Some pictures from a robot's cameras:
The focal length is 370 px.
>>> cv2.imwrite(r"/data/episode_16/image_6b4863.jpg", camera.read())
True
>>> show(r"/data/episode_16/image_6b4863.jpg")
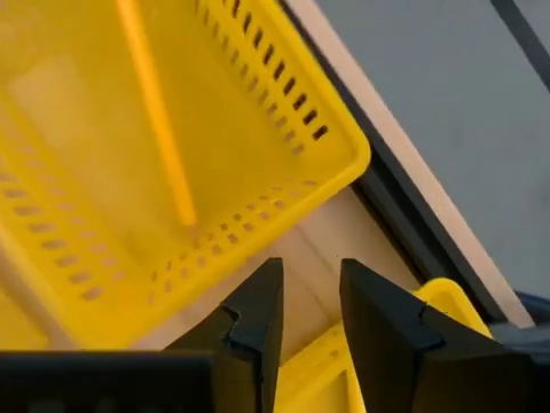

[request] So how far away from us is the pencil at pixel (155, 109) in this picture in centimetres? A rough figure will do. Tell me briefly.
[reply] Somewhere near 16 cm.
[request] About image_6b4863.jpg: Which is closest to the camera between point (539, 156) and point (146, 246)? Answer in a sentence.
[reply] The nearer one is point (146, 246).
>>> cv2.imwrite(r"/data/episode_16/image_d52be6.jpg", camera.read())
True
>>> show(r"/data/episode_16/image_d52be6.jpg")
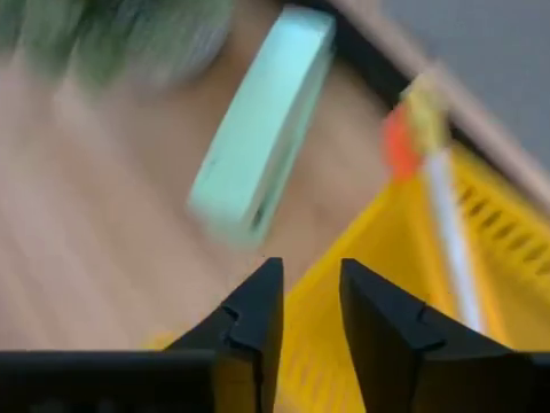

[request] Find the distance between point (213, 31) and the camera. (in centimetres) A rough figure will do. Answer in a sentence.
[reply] The depth is 20 cm.
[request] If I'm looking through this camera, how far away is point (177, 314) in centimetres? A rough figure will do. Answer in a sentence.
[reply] The camera is 20 cm from point (177, 314).
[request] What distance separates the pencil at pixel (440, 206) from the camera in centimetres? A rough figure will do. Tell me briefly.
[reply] 14 cm from the camera.
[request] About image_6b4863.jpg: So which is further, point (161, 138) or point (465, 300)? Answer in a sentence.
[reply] I think point (161, 138).
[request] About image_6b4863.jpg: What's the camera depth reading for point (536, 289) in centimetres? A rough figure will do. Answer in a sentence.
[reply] The depth is 111 cm.
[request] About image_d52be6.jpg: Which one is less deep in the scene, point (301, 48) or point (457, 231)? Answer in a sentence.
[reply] Point (457, 231) is closer.
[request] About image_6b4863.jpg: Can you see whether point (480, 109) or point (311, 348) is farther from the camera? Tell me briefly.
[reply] Point (480, 109).
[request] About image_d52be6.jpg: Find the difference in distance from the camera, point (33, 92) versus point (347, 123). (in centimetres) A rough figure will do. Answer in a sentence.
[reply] It's 4 cm farther away.
